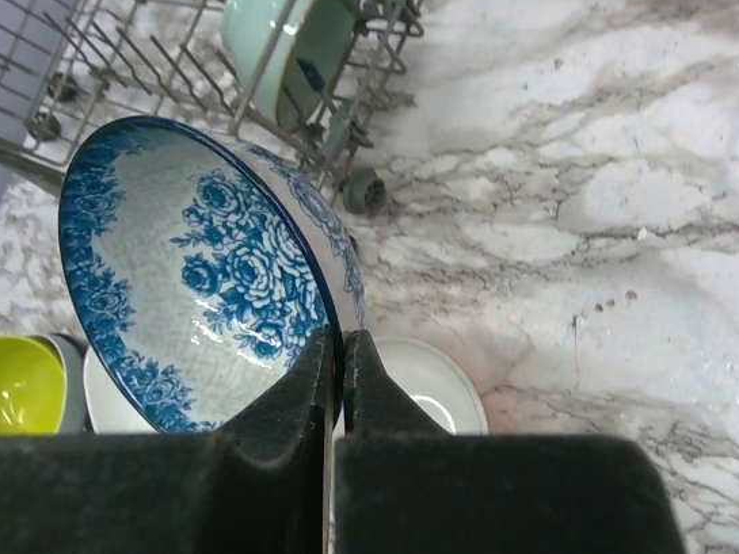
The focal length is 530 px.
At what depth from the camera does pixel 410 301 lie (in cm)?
37.5

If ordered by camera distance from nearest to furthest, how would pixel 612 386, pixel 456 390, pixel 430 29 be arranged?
pixel 612 386
pixel 456 390
pixel 430 29

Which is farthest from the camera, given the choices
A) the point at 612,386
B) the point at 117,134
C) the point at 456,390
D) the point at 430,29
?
the point at 430,29

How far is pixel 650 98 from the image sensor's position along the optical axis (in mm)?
327

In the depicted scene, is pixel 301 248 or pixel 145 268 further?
pixel 145 268

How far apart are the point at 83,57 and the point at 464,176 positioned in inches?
20.04

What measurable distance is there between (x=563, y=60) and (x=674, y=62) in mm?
68

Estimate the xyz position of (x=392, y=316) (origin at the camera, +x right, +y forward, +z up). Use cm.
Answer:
(1.6, 37.9, -2.8)

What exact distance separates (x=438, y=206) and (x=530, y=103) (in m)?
0.09

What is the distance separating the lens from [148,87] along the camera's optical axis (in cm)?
57.2

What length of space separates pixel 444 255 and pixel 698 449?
0.19 meters

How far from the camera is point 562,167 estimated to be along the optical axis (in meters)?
0.34

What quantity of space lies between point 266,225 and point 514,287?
0.677ft

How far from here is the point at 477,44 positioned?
394 mm

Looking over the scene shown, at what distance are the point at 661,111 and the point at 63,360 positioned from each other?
1.497 feet

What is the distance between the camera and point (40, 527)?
0.03m

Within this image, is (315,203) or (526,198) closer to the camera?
(315,203)

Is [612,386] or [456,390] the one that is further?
[456,390]

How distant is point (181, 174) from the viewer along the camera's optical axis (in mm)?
176

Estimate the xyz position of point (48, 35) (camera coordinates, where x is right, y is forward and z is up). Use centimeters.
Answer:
(-43.4, 70.6, 32.6)

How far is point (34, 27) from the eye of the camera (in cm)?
69.3

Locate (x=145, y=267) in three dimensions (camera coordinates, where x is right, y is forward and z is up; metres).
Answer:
(-0.083, 0.196, 0.004)

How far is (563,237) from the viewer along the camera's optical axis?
1.098ft
